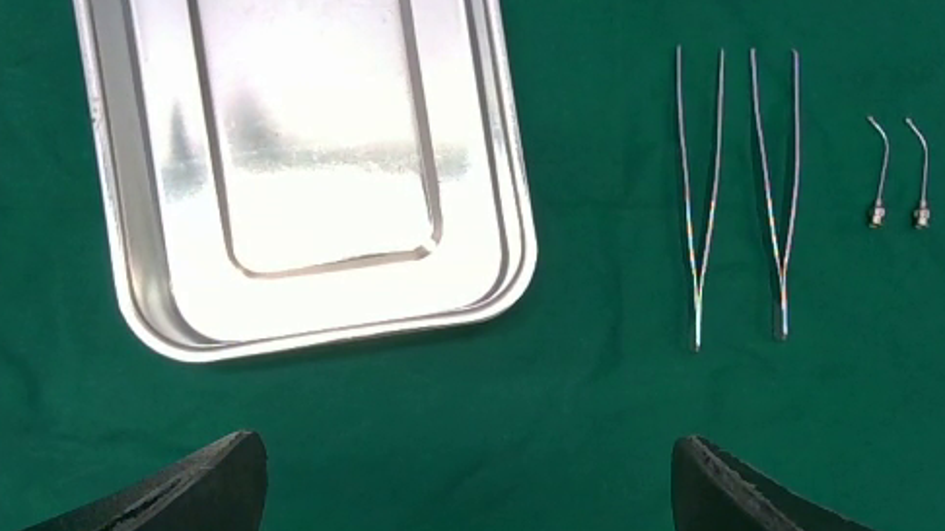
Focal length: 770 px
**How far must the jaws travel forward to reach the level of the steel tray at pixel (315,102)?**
21.6 cm

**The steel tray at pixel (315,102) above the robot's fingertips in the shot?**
yep

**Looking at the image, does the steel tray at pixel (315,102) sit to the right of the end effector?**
nope

